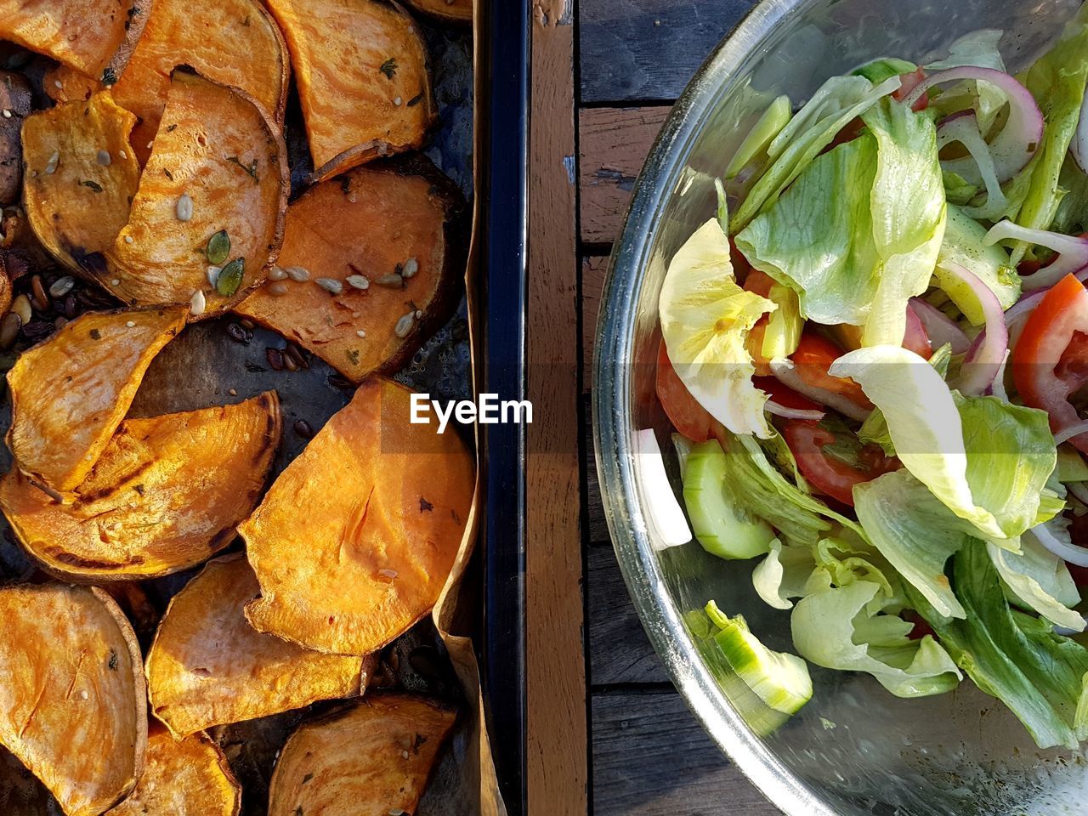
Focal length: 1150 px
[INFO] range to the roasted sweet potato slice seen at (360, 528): 0.373 m
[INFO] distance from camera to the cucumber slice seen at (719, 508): 0.317 m
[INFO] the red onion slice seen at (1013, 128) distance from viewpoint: 0.319 m
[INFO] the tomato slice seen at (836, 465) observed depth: 0.317 m
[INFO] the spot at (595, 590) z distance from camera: 0.396 m
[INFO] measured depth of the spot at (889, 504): 0.310 m
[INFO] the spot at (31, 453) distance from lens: 0.360 m
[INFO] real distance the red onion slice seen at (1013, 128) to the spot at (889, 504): 0.110 m
